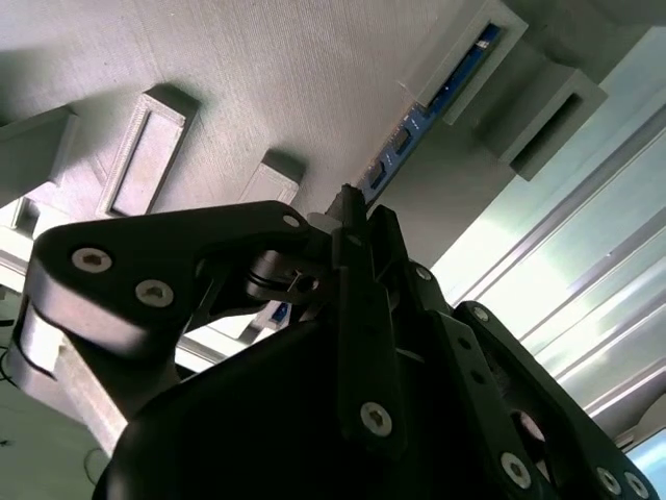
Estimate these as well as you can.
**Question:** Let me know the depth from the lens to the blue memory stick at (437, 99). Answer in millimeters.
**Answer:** 131 millimeters

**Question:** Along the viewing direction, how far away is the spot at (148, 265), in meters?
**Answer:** 0.079 meters

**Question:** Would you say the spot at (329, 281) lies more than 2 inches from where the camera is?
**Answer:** Yes

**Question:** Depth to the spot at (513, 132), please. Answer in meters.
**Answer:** 0.139 meters

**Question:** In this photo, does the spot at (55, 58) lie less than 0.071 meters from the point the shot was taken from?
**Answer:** No

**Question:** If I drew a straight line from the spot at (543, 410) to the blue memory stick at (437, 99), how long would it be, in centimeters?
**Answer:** 9.4 centimeters

